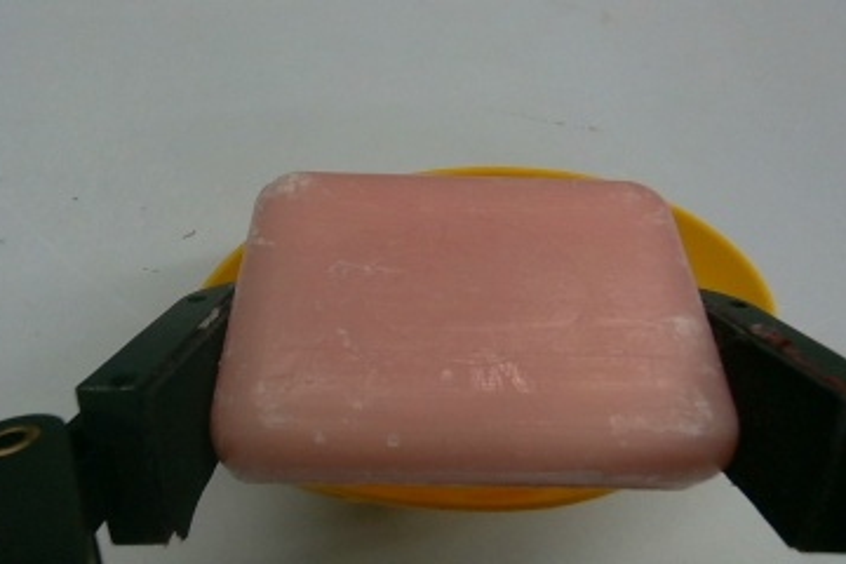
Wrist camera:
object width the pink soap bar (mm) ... 49
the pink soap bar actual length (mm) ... 73
